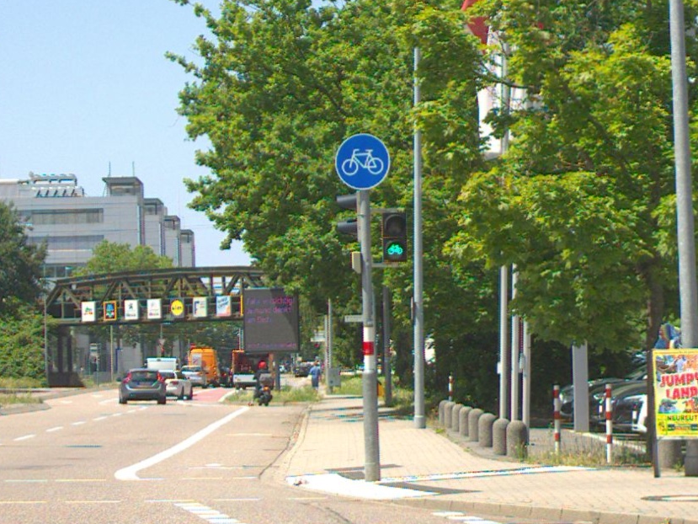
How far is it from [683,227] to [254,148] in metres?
30.6

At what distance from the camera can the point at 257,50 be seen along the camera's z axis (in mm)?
65942

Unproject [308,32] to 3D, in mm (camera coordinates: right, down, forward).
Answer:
(-905, -5063, 64297)

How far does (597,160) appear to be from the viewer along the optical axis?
1354 inches

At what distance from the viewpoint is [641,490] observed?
1024 inches

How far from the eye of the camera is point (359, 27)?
64646mm

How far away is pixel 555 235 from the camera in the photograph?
107ft

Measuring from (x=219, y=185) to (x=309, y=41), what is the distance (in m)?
4.67

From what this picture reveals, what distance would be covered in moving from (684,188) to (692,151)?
45 cm

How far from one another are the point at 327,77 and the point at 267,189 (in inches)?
134

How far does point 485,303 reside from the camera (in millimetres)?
54738

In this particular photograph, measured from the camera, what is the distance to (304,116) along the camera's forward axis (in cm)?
6180

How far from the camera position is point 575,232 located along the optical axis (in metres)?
31.6

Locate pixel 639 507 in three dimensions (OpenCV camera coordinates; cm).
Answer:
(240, 202, 2385)

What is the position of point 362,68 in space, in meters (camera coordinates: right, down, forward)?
(0.29, -4.25, 64.14)

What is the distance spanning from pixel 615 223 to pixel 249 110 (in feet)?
154

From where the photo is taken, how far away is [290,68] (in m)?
66.6
